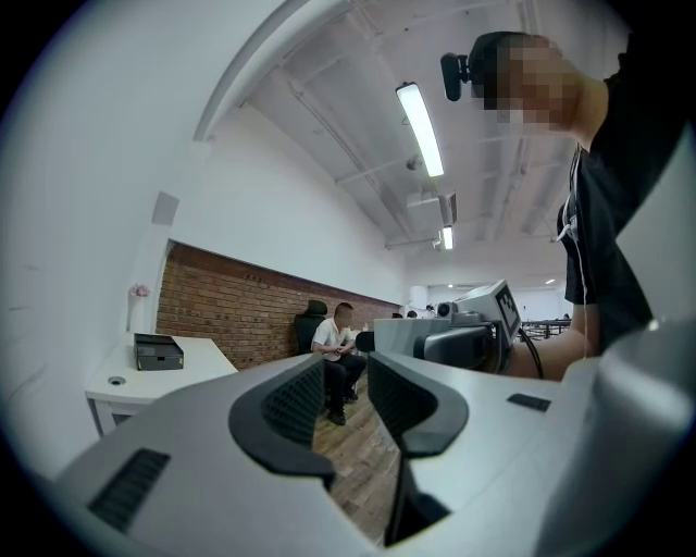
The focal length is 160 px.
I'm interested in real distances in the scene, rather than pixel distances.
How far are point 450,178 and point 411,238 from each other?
1.69 meters

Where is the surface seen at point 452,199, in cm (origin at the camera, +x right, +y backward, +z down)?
(145.2, -192.7, -106.7)

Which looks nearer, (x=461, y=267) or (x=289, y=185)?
(x=289, y=185)

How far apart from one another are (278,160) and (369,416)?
2766 millimetres

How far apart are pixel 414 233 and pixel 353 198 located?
1.75 m

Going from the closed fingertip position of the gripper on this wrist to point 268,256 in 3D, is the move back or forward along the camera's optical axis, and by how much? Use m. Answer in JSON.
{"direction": "forward", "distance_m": 1.277}

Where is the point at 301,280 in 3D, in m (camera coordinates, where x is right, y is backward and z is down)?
(-0.529, -1.850, 0.040)

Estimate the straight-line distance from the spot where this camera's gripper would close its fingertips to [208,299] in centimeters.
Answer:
144.4

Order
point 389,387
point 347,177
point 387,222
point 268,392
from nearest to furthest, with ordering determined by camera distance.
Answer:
point 268,392 → point 389,387 → point 347,177 → point 387,222

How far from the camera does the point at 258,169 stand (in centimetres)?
124.6

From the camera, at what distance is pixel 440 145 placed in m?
1.57

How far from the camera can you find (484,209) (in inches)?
100.30

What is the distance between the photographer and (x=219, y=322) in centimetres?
110.5

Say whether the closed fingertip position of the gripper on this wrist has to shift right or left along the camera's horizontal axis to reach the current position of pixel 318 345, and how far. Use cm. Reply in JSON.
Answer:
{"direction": "left", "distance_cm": 27.5}

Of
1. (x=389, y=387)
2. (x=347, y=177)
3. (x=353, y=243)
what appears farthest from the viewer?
(x=353, y=243)

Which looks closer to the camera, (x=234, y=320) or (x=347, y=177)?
(x=234, y=320)

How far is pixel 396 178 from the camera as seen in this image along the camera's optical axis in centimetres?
225.0

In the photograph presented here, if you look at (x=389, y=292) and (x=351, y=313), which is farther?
(x=389, y=292)

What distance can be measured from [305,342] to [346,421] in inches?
34.38

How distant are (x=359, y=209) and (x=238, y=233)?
6.819ft

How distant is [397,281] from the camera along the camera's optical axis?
13.841ft

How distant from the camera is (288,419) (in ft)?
0.20

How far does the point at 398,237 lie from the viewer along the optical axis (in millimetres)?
3673

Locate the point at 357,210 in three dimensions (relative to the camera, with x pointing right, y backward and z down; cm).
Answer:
(16.1, -268.0, -112.7)

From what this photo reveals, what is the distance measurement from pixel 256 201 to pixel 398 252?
149.56 inches

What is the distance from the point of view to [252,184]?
122.4cm

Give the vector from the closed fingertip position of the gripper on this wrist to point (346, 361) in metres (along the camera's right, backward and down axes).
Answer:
(-0.023, -1.476, 0.826)
